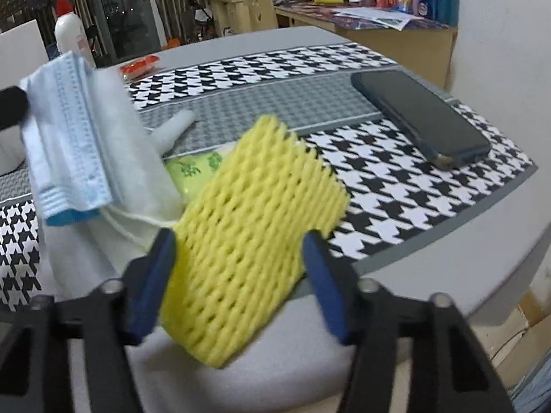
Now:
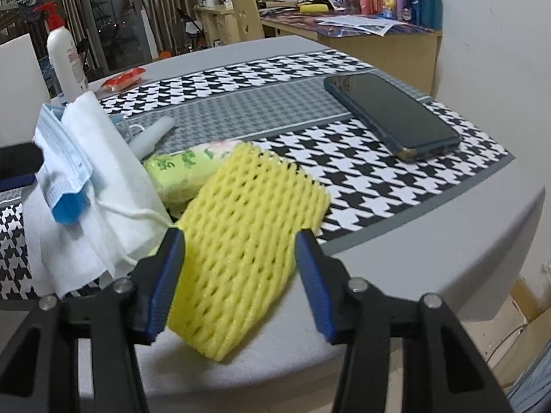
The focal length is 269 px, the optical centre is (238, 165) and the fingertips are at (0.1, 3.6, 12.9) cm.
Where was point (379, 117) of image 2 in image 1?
[412, 119]
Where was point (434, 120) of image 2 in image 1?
[465, 124]
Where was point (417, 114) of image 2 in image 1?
[448, 118]
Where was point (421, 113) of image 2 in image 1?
[451, 116]
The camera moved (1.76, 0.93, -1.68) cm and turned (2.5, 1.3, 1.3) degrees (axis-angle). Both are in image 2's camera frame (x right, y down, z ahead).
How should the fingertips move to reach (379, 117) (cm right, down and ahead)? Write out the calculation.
Match in image 1: (412, 119)
Lens distortion: too large to triangulate
Depth: about 21.3 cm
Right of the camera: about 12.5 cm
Down from the camera: about -4.3 cm
Offset = (right, down, depth) - fingertips = (12.5, -4.3, 21.3) - (0.1, 3.6, 12.9) = (12.4, -7.9, 8.4) cm
Between the fingers? no
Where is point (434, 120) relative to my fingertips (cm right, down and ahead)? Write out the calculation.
Match in image 1: (465, 124)
Lens distortion: too large to triangulate
Depth: about 19.9 cm
Right of the camera: about 18.3 cm
Down from the camera: about -4.2 cm
Offset = (right, down, depth) - fingertips = (18.3, -4.2, 19.9) - (0.1, 3.6, 12.9) = (18.2, -7.8, 7.0) cm
Between the fingers? no
